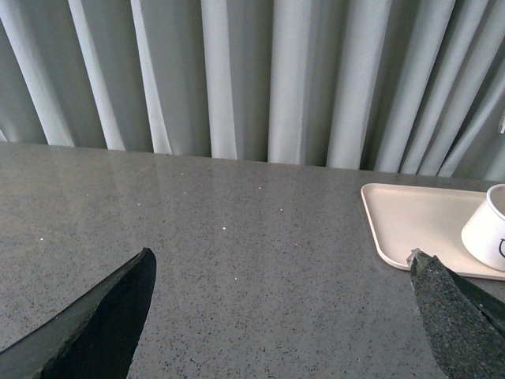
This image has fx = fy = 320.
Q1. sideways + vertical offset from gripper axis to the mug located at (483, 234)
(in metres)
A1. To center the mug located at (483, 234) on the tool axis, the gripper moves 0.29 m right and 0.18 m down.

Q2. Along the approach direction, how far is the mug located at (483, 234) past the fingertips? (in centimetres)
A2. Depth-wise, along the approach, the mug located at (483, 234) lies in front of the fingers by 25 cm.

